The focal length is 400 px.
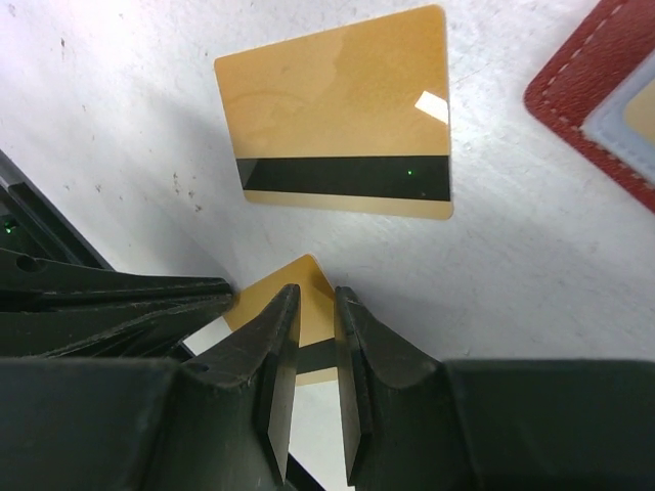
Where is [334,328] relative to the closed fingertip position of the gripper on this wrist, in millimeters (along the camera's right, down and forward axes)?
(6, 14, 6)

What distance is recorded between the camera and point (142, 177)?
20.7cm

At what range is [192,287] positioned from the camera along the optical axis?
17.7 cm

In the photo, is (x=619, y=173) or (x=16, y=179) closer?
(x=619, y=173)

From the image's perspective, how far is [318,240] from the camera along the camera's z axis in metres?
0.15

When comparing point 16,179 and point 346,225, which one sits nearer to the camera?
point 346,225

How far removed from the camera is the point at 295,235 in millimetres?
154

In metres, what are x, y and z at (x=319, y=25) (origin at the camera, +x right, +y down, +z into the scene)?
(-0.002, -0.061, 0.112)

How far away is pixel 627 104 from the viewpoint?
7.1 cm

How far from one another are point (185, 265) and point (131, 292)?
0.187ft

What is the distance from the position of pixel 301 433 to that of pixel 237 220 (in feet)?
0.40

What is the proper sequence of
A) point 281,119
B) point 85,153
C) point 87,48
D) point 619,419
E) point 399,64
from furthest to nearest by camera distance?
1. point 85,153
2. point 87,48
3. point 281,119
4. point 399,64
5. point 619,419

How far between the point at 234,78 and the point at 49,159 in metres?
0.21

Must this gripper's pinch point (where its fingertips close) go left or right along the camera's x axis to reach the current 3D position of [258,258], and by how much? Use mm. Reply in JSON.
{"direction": "left", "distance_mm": 26}

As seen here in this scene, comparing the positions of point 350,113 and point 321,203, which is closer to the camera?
point 350,113

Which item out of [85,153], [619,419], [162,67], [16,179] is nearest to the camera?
[619,419]

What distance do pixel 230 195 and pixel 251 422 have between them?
0.13 meters

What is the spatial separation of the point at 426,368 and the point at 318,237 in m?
0.08

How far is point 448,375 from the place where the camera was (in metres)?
0.03

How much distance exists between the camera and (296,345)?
0.13m

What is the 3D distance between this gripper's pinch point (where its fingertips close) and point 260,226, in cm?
3.8

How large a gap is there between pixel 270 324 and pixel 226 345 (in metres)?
0.02

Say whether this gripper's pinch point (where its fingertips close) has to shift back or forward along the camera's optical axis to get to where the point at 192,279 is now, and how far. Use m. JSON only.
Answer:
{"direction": "forward", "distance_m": 0.031}

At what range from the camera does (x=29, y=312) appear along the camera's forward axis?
14.0cm

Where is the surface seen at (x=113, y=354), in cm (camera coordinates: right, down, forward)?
(-8.7, 4.5, 16.4)

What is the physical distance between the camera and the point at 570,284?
0.10 meters

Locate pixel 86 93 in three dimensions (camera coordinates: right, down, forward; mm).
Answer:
(-125, -79, 208)
